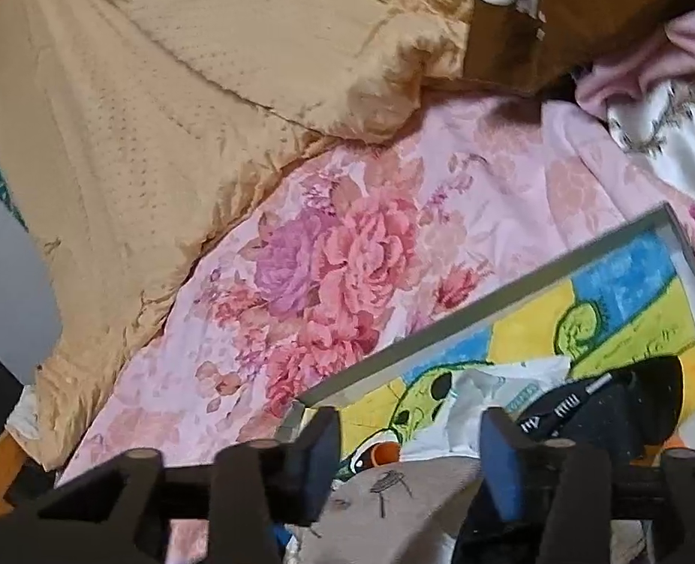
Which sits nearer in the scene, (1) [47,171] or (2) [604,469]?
(2) [604,469]

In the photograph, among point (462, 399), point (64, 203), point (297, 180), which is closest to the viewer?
point (462, 399)

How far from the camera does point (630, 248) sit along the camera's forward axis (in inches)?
12.04

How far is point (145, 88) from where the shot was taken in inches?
35.54

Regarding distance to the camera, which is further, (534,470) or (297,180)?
(297,180)

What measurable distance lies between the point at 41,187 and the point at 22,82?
25.9 centimetres

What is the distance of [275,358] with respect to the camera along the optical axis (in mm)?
613

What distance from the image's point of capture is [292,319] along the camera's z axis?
636mm

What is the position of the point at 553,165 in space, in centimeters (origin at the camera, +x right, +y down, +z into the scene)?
(17.0, -9.8, 43.4)

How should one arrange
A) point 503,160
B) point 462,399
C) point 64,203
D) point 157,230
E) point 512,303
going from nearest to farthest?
1. point 462,399
2. point 512,303
3. point 503,160
4. point 157,230
5. point 64,203

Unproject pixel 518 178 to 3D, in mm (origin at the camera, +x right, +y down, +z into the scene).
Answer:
(159, -98, 500)

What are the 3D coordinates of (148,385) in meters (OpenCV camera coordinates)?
(-0.277, 0.140, 0.728)

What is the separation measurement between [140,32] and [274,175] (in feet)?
1.538

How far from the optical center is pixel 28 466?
0.778 metres

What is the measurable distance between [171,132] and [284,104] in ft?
0.823

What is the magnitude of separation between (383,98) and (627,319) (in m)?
0.396

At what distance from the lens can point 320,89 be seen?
669mm

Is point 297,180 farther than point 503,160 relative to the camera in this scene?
Yes

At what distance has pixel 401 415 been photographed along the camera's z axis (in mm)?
404

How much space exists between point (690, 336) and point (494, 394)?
10.8 cm

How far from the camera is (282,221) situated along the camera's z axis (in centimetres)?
70.8

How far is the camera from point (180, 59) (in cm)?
86.7

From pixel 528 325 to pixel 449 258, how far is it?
0.151 m
